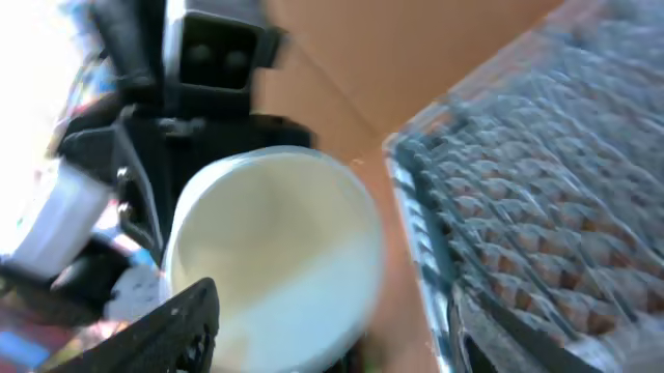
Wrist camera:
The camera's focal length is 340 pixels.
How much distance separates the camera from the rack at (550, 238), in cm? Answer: 42.6 centimetres.
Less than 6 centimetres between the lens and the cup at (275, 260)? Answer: No.
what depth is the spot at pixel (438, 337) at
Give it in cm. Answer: 35.5 centimetres.
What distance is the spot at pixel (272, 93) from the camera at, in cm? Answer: 84.8 centimetres.
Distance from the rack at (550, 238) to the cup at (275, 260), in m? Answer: 0.431 metres.
